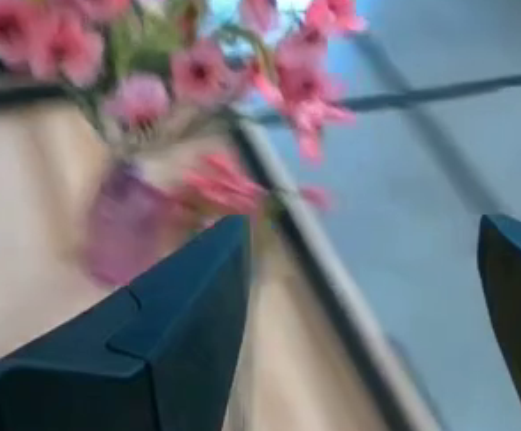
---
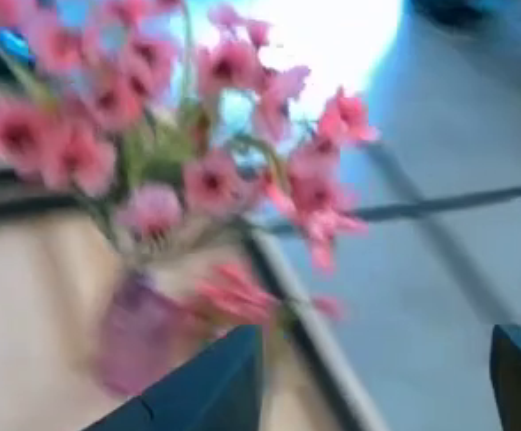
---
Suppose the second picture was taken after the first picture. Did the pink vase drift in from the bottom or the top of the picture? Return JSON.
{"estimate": "the top"}
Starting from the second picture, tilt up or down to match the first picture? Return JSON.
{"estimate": "down"}
